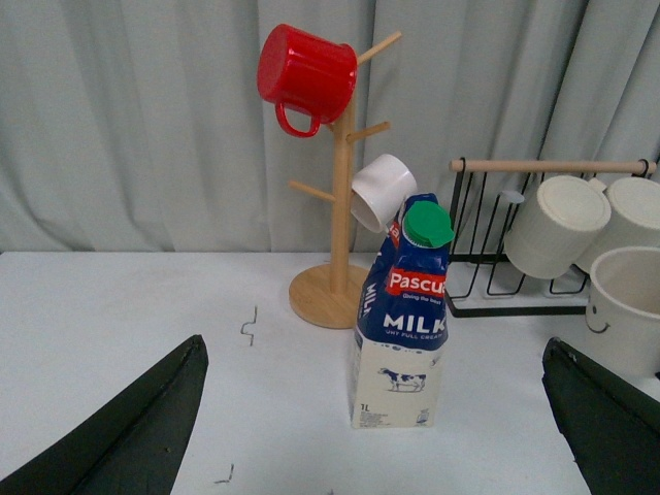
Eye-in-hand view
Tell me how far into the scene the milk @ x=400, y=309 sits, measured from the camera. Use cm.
28.5cm.
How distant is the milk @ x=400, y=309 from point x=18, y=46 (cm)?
48.8cm.
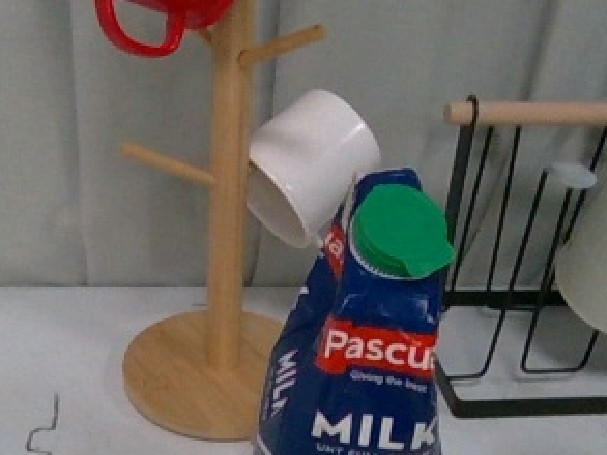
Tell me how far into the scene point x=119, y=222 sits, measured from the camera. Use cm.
57.1cm.
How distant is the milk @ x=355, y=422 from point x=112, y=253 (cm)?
34.3cm.
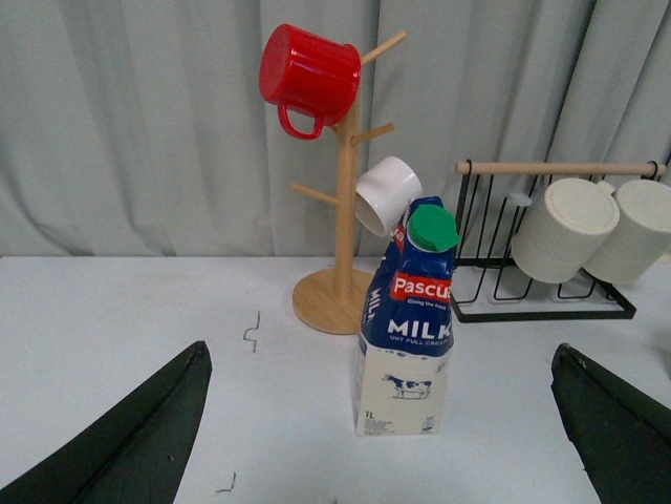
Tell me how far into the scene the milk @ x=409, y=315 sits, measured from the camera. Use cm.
28.4cm.
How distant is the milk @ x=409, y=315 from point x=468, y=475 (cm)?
15.9cm.
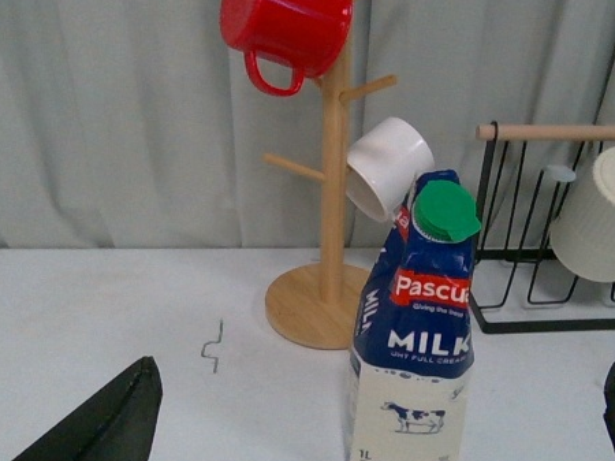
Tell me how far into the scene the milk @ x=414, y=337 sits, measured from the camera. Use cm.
28.4cm.
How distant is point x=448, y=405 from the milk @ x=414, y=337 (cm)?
6.2cm.
